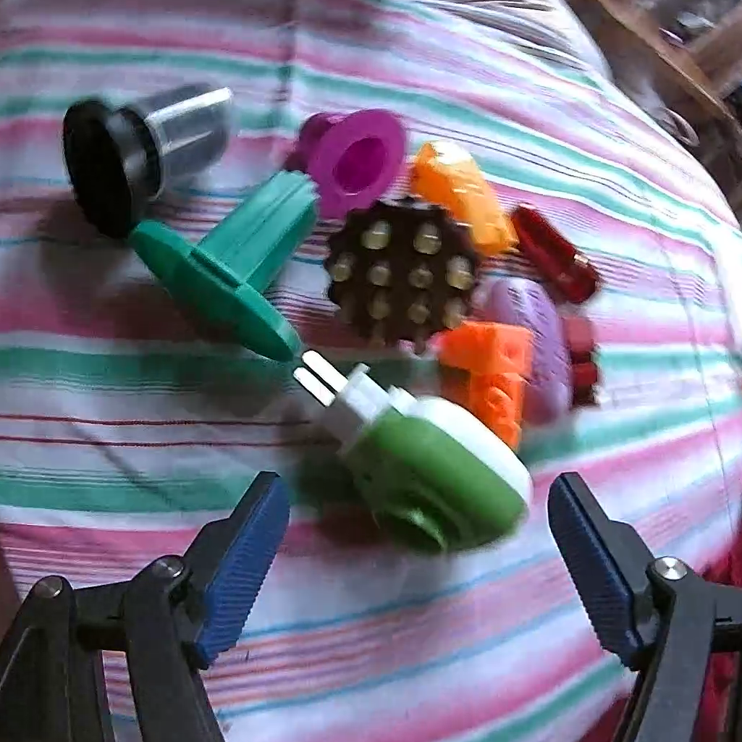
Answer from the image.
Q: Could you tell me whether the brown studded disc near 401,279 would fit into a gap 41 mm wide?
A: No.
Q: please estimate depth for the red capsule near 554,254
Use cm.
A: Approx. 24.6 cm.
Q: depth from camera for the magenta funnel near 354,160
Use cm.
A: Approx. 19.1 cm.
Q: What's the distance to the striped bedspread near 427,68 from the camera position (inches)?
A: Approx. 11.0 in.
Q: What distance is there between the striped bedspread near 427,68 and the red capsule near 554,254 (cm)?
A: Approx. 17.3 cm.
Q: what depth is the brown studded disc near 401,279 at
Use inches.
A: Approx. 6.5 in.
